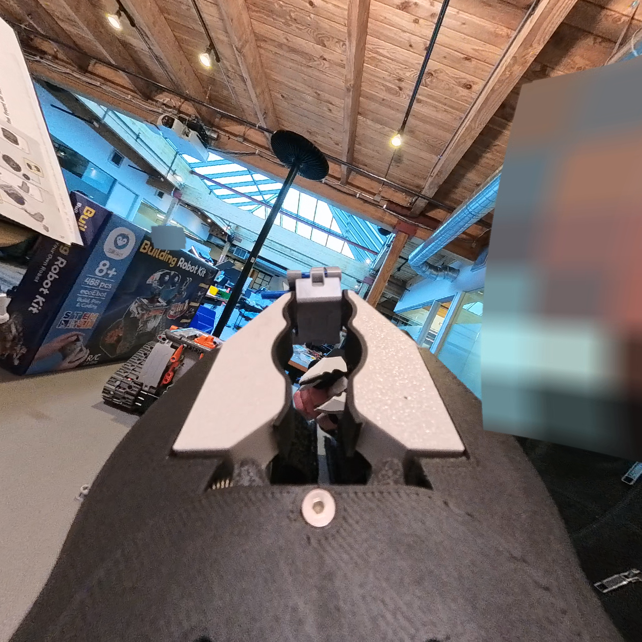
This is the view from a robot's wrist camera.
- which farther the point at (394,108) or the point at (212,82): point at (212,82)
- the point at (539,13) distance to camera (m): 1.6
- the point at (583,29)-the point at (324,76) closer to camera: point at (583,29)
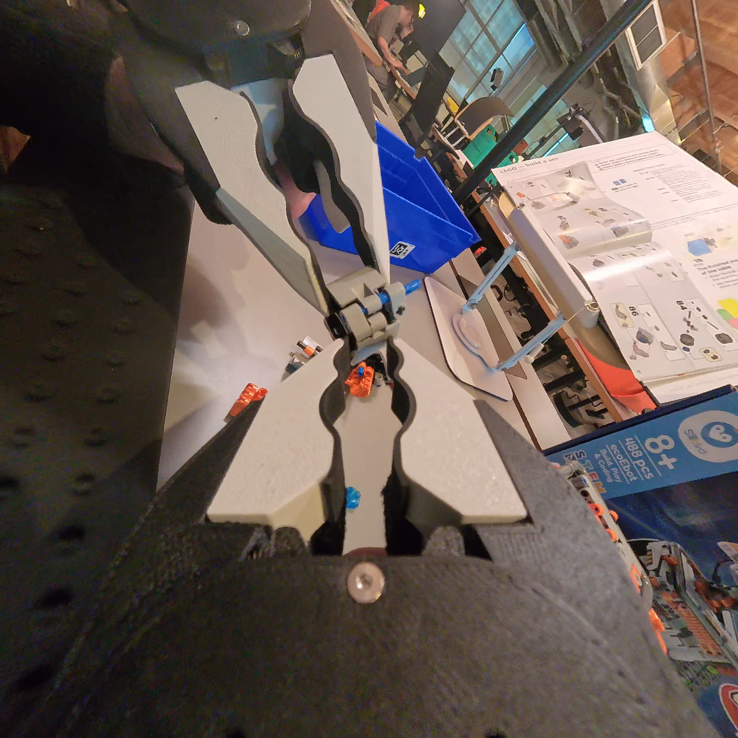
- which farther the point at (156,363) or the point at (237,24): point at (156,363)
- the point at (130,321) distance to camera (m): 0.2
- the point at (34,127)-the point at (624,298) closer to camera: point at (34,127)
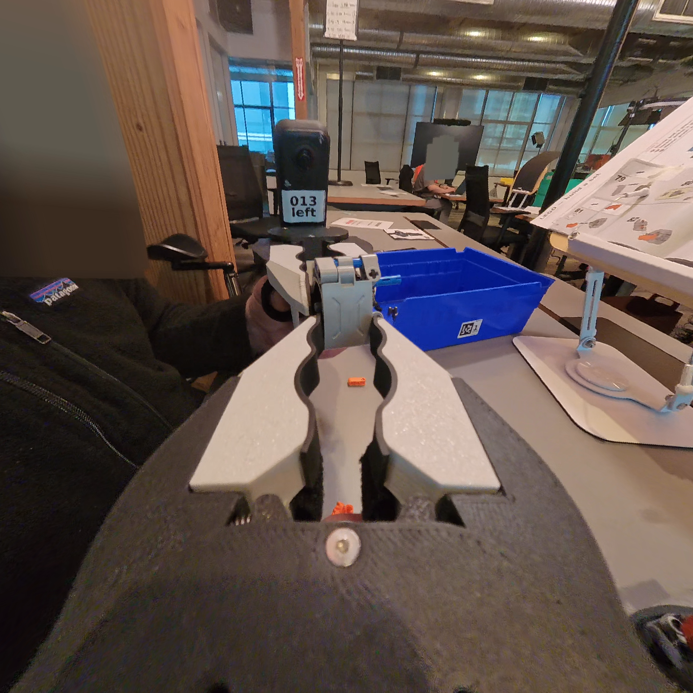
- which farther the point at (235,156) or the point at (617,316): point at (235,156)
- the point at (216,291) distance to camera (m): 0.7
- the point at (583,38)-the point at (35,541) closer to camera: point at (35,541)
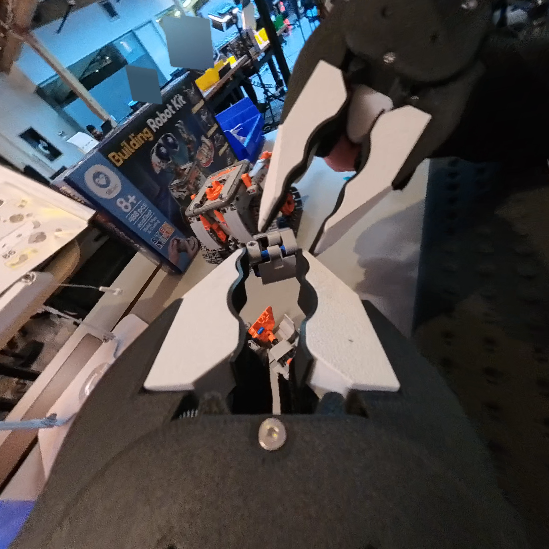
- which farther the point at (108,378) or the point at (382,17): point at (382,17)
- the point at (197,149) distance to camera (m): 0.5
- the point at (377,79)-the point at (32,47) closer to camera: point at (377,79)
